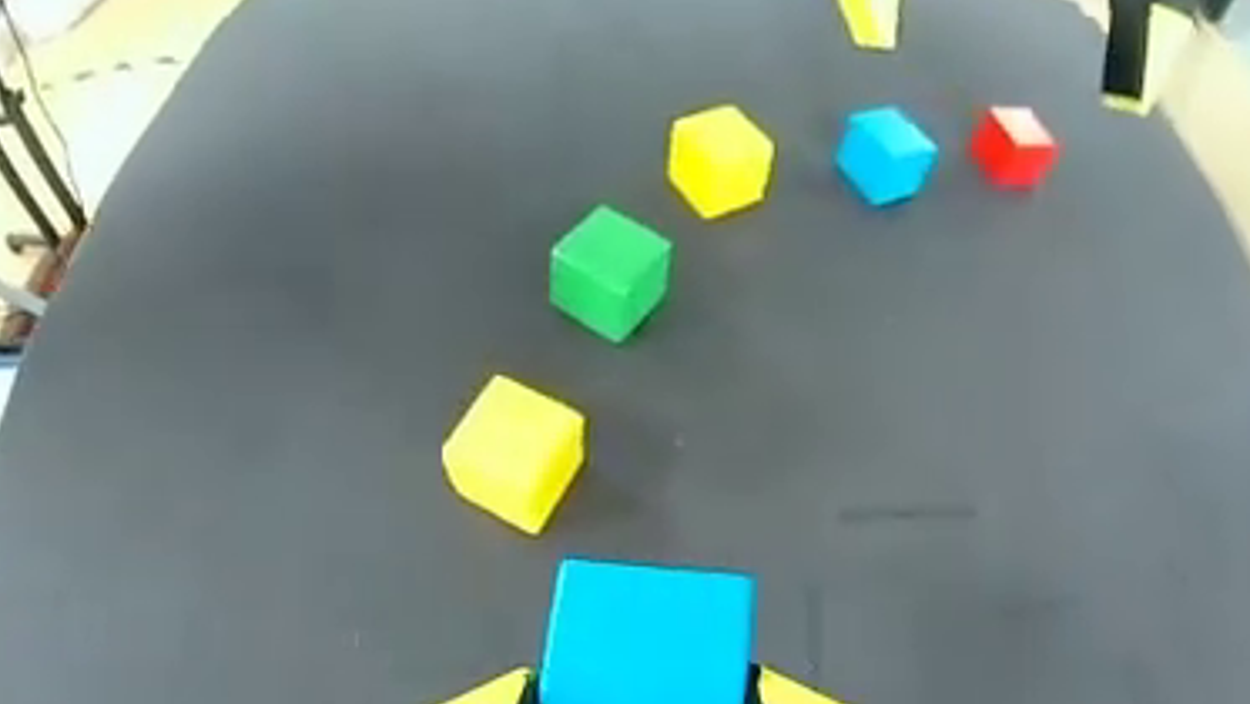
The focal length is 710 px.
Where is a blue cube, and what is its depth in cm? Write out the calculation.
Pixel: (645, 658)
Edges: (545, 657), (744, 679)
Apparent size = sqrt((744 - 545)**2 + (679 - 657)**2) = 200 px
Real size ~ 3.0 cm
Depth = focal length * real size / apparent size = 710 * 3.0 / 200 = 10.7 cm
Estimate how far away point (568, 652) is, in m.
0.10
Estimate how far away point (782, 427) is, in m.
0.24
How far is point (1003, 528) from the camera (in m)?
0.23
